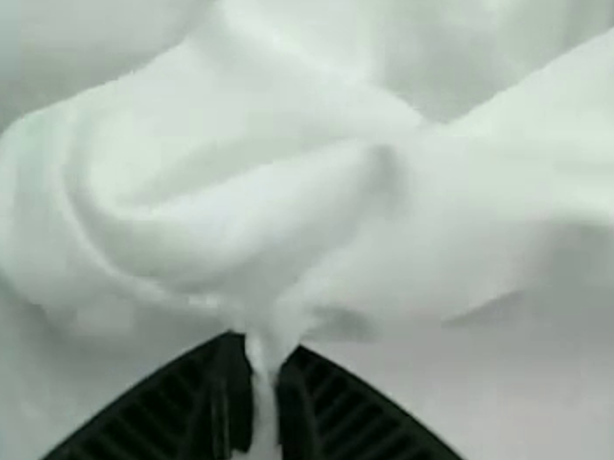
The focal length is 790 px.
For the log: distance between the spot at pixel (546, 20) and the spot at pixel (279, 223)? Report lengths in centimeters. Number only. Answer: 6.4
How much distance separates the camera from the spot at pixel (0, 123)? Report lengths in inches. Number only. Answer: 6.5
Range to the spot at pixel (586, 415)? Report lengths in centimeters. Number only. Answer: 17.5
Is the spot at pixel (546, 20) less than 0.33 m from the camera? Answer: Yes
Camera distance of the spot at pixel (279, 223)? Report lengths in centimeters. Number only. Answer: 14.3
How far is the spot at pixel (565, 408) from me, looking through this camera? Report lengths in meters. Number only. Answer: 0.175
